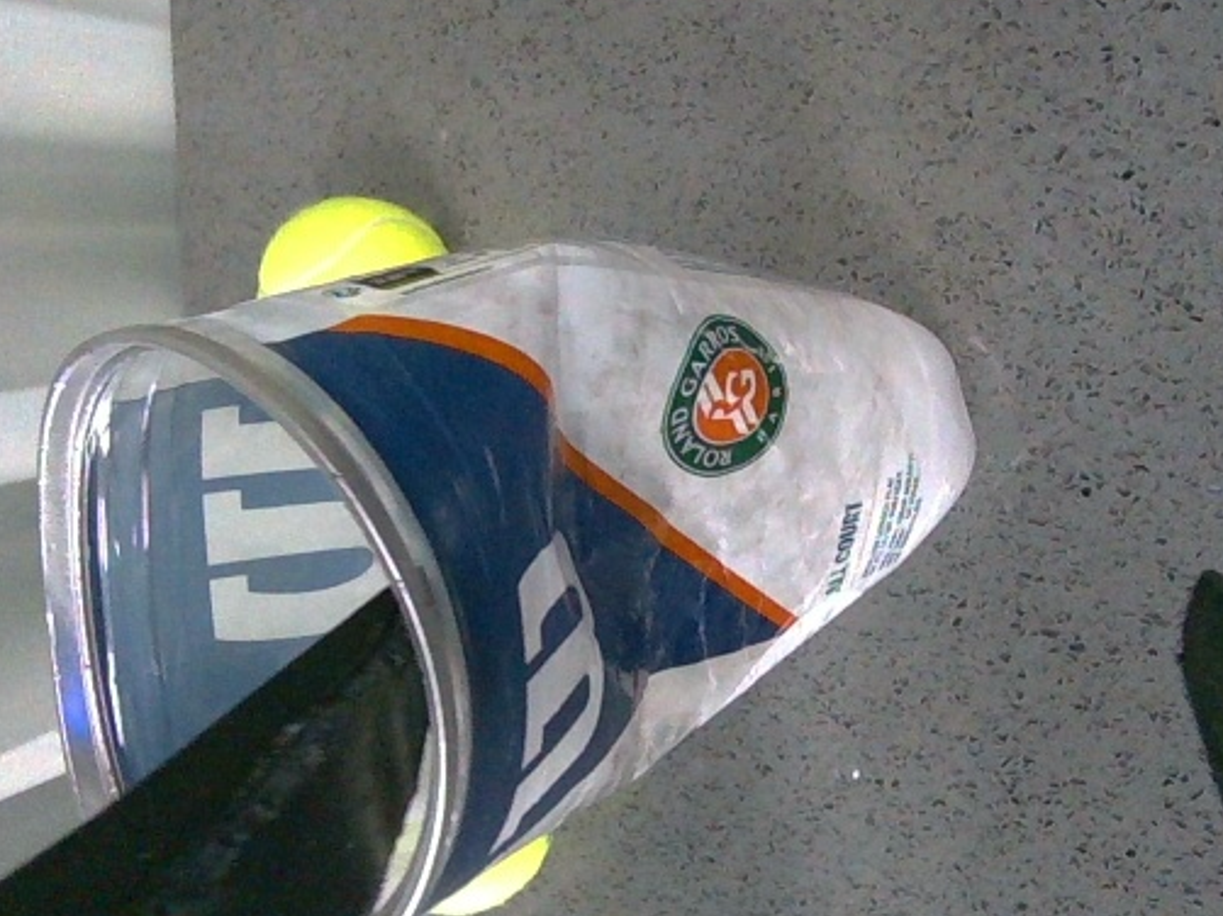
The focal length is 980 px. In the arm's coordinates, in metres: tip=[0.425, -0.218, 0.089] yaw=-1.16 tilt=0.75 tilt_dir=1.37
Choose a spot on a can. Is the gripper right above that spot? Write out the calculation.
Can: pixel (622, 466)
Going straight down, the gripper lands at: (1171, 430)
Gap right in the picture ≈ -0.040 m
Gap up in the picture ≈ 0.008 m (measured in the arm's xy plane; from this camera angle, the point appears below the landing spot)
Picture right, in the arm's axes = (cos(yaw), sin(yaw)) = (cos(-1.16), sin(-1.16)) = (0.399, -0.917)
Picture up, in the arm's axes = (-sin(yaw), cos(yaw)) = (0.917, 0.399)
Move = gap right * picture right + gap up * picture up = -0.040 * (0.399, -0.917) + 0.008 * (0.917, 0.399) = (-0.009, 0.040) m
Target = tip + move = (0.425, -0.218) + (-0.009, 0.040) = (0.416, -0.178) m
Distance to move = sqrt((-0.009)^2 + 0.040^2) = 0.041 m
Lined up (within 0.02 m)? 0.041 >= 0.02, so no
